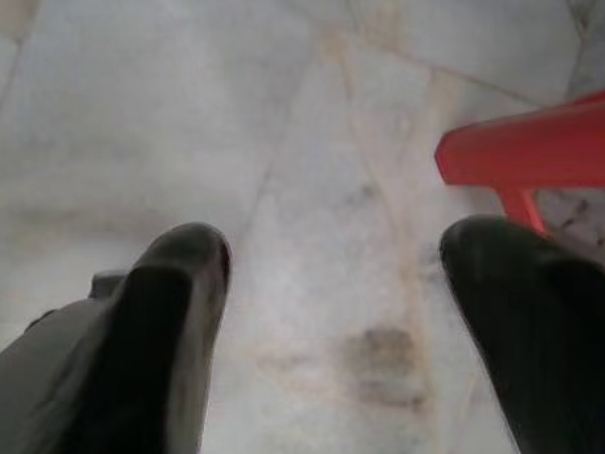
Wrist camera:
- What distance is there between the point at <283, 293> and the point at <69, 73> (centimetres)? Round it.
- about 36 centimetres
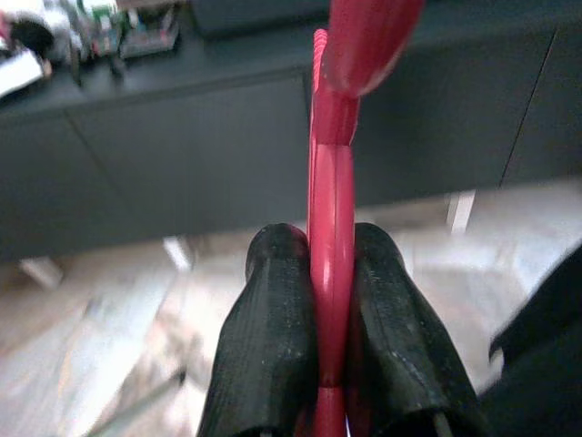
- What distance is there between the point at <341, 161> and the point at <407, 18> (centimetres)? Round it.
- about 3 centimetres
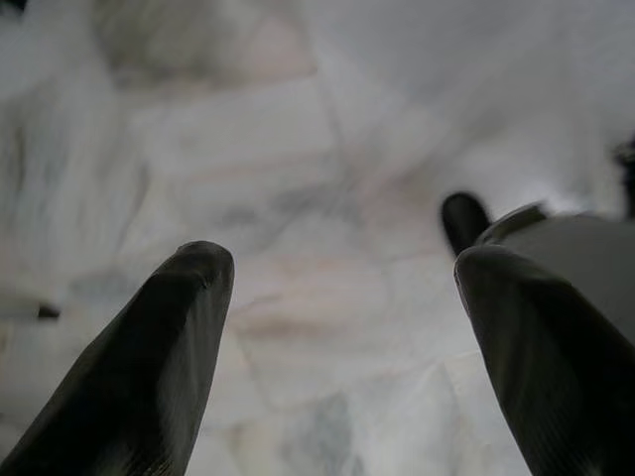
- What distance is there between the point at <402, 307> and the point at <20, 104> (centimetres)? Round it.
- about 86 centimetres
